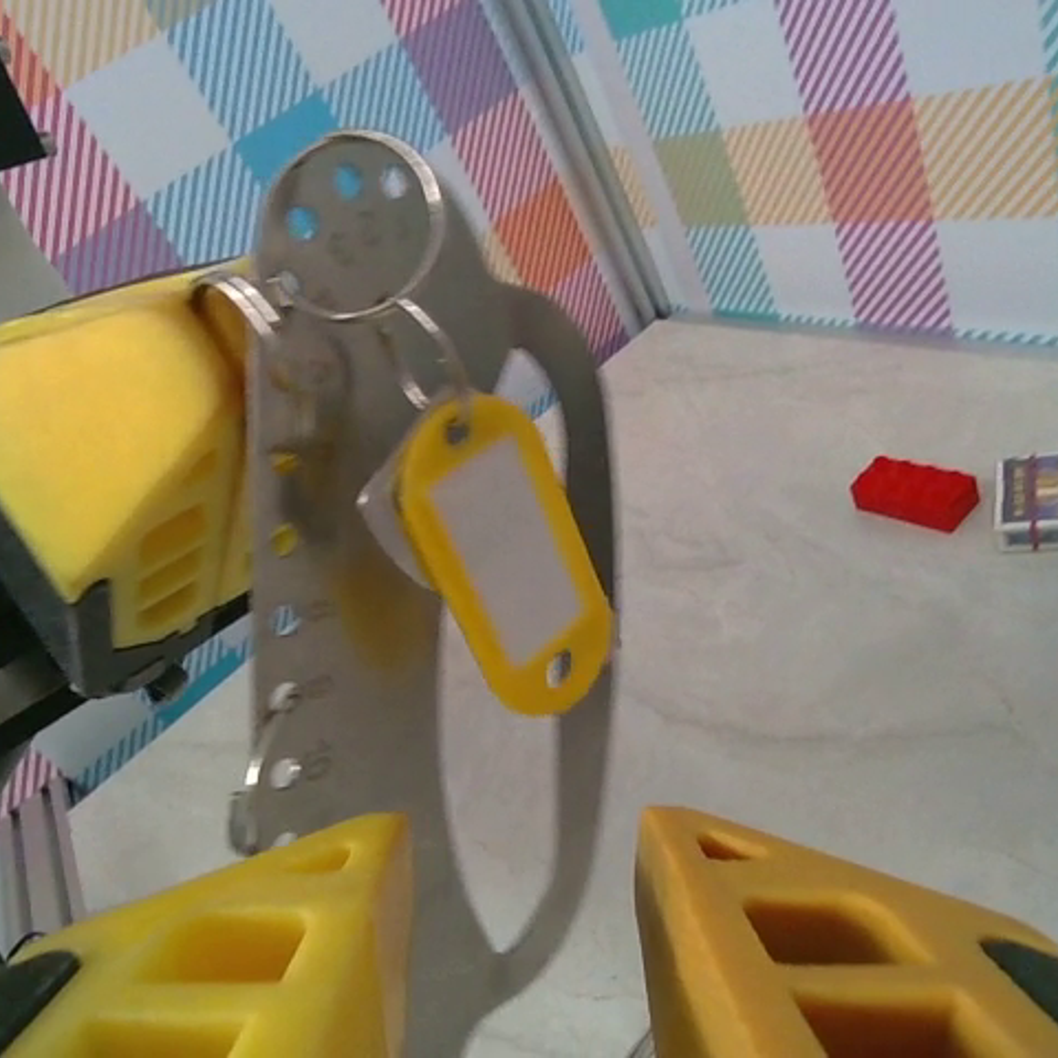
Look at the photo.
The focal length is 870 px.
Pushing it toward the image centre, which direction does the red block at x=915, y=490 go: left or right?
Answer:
Left
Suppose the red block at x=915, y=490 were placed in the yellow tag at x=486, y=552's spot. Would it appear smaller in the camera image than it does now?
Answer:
No
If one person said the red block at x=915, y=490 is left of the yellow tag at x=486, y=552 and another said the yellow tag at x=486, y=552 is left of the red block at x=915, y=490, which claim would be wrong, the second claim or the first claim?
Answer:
The first claim
